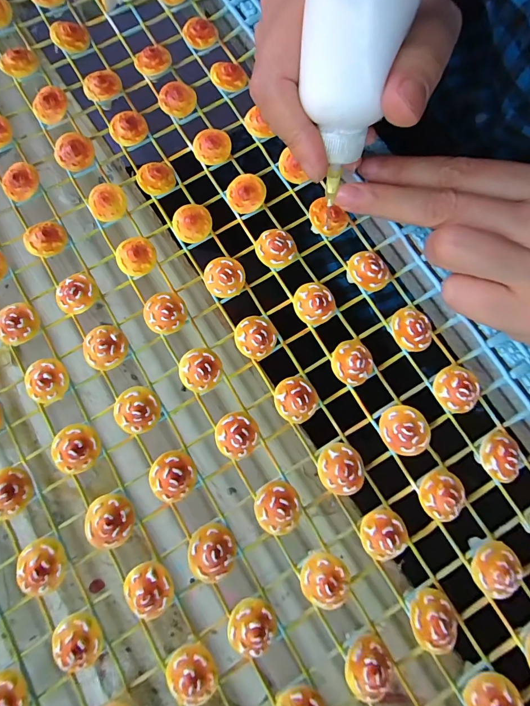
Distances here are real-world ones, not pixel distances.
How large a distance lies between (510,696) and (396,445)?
0.09m

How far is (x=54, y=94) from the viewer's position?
147 millimetres

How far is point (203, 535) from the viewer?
168mm

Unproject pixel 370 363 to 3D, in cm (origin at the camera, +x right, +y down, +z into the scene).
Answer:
(4.6, 0.0, 17.6)

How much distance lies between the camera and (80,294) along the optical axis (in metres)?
0.16

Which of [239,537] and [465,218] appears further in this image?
[239,537]

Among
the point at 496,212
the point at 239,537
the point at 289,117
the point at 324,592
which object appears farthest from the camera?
the point at 239,537

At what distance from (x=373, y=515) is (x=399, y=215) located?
13.2 cm

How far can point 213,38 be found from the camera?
16.1 cm

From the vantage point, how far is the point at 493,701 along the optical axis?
0.18 m

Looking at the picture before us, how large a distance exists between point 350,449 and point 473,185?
12.7 cm

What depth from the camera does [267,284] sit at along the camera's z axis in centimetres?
17.5

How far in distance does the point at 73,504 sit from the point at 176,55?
0.819ft

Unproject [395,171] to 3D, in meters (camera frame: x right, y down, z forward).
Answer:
(0.062, -0.091, 0.163)

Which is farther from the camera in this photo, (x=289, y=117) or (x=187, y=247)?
(x=187, y=247)

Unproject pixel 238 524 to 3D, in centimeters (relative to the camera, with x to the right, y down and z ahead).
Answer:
(-1.6, 8.0, 20.4)

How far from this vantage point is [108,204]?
0.16 meters

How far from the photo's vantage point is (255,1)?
164 mm

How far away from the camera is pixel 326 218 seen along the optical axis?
168 millimetres

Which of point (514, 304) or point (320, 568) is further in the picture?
point (320, 568)

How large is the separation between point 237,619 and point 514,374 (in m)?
0.16

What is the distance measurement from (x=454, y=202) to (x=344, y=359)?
8.2 cm

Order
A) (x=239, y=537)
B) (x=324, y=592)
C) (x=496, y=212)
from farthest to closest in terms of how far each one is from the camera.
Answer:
(x=239, y=537), (x=324, y=592), (x=496, y=212)
